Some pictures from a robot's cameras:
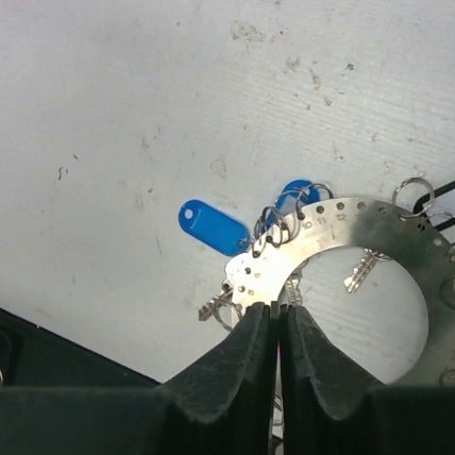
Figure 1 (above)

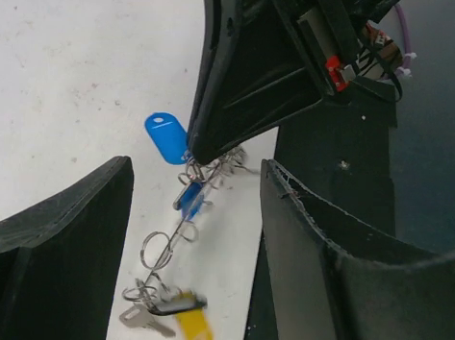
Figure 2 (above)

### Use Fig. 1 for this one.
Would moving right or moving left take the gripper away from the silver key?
Left

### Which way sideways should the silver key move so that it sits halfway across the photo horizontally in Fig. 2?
Right

